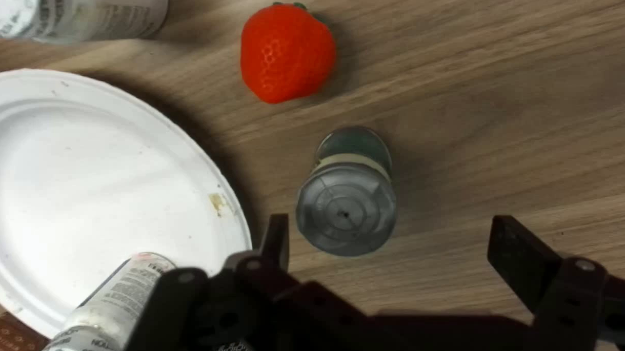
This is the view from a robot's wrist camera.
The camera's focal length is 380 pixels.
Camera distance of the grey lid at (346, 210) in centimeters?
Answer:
It's about 16.3 cm away.
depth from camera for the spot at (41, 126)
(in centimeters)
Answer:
Roughly 24.2 cm.
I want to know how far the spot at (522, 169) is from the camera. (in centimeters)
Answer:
Close to 20.8 cm.
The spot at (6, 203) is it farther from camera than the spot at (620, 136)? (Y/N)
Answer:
Y.
